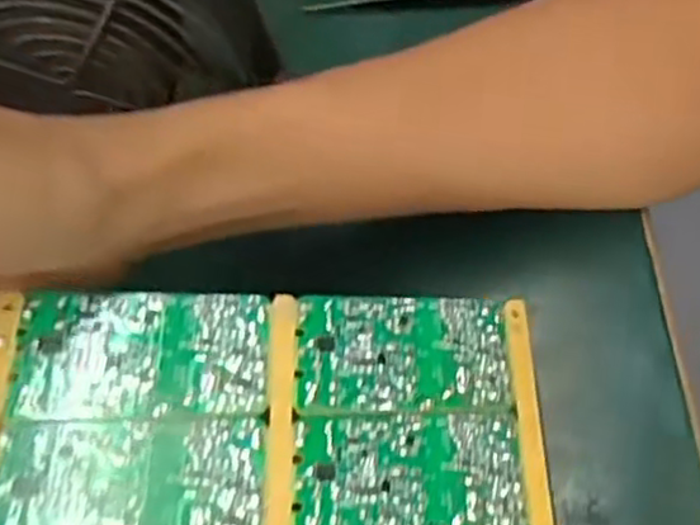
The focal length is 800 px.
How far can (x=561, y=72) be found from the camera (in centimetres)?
27.0

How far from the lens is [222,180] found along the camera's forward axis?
25.4cm

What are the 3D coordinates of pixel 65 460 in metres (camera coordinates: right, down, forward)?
(-0.068, 0.050, 0.220)

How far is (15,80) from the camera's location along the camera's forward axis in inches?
12.17

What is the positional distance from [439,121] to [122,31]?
0.354ft

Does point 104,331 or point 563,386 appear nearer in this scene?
point 104,331

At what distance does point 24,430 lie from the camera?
0.22m

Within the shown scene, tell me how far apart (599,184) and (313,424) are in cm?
13.9

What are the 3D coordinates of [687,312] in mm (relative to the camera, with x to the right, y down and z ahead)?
(470, 69, 1046)

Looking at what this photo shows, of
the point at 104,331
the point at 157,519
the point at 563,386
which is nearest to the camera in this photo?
the point at 157,519

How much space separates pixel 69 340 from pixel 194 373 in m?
0.03

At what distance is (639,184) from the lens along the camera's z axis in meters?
0.29

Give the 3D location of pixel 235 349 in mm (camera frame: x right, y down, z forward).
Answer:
(-30, 25, 238)

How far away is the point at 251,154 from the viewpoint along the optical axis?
254mm

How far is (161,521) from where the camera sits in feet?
0.70

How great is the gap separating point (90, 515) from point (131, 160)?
0.311 feet

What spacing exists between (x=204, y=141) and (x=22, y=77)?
0.301ft

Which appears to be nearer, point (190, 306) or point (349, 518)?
point (349, 518)

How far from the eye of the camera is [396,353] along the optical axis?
24.0 centimetres

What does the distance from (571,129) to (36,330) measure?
0.17 m

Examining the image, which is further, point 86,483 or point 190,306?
point 190,306

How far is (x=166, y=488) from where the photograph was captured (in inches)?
8.55

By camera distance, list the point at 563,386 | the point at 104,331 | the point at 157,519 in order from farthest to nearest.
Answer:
the point at 563,386 > the point at 104,331 > the point at 157,519
